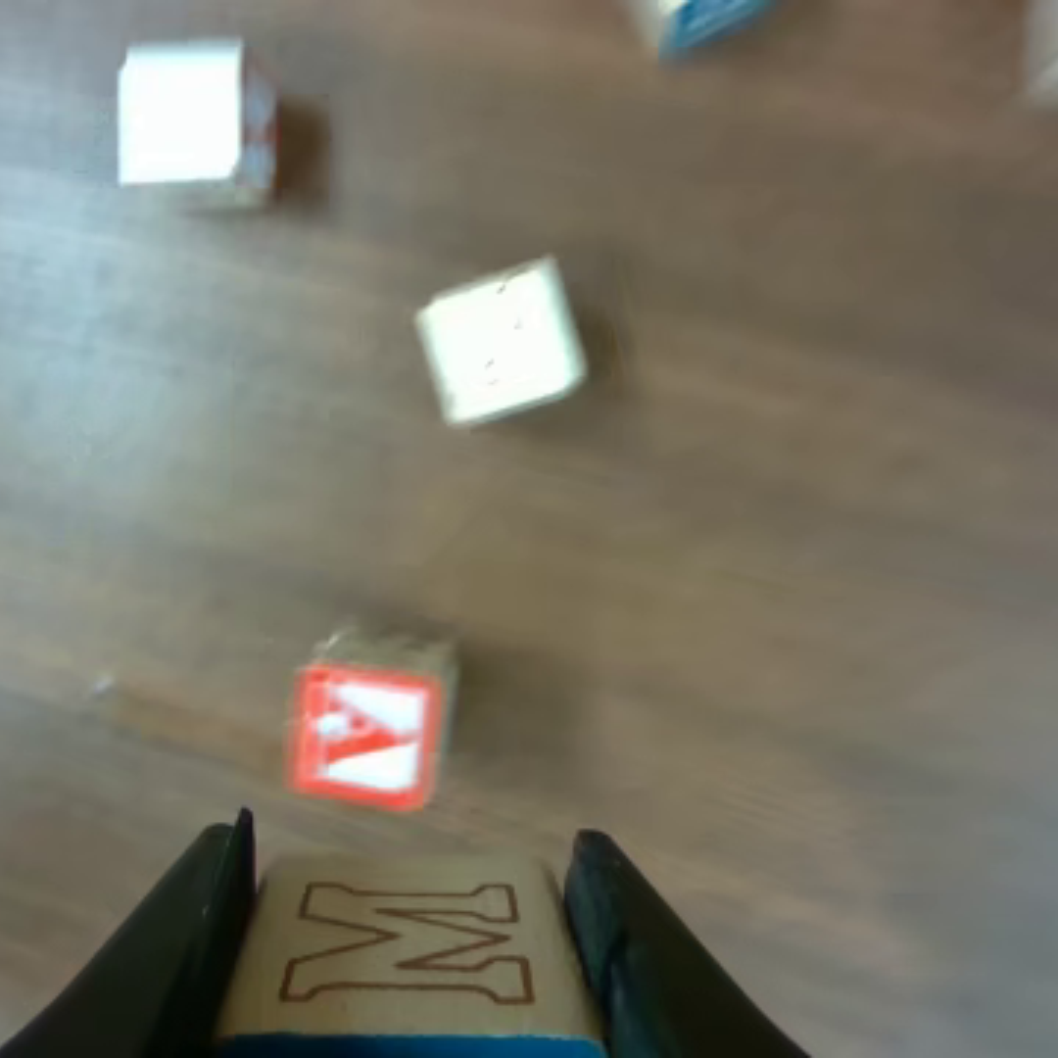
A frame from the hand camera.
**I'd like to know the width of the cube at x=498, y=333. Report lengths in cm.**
Roughly 3.5cm.

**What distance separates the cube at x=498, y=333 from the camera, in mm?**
Close to 232mm.

